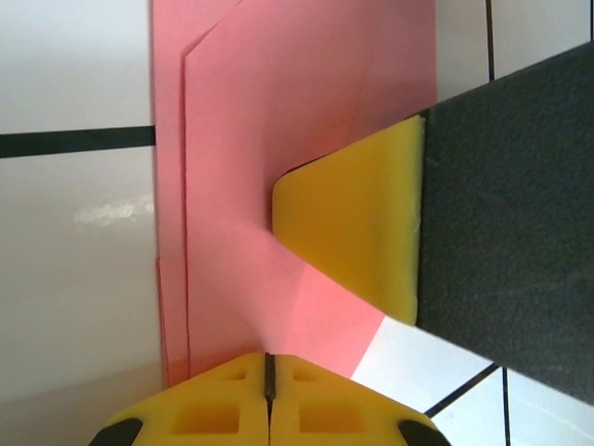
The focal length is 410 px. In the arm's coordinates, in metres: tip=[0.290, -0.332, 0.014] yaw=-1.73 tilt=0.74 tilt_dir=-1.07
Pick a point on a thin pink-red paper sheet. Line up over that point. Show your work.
Thin pink-red paper sheet: pixel (279, 71)
Spot straight below the gripper: (255, 366)
Gap right in the picture ~ 0.007 m
Gap up in the picture ~ 0.072 m
Picture right, in the arm's axes = (cos(yaw), sin(yaw)) = (cos(-1.73), sin(-1.73)) = (-0.159, -0.987)
Picture up, in the arm's axes = (-sin(yaw), cos(yaw)) = (0.987, -0.159)
Move = gap right * picture right + gap up * picture up = 0.007 * (-0.159, -0.987) + 0.072 * (0.987, -0.159) = (0.070, -0.018) m
Target = tip + move = (0.290, -0.332) + (0.070, -0.018) = (0.360, -0.350) m
Distance to move = sqrt(0.070**2 + (-0.018)**2) = 0.072 m
Already lined up (within 0.02 m)? 0.072 >= 0.02, so no
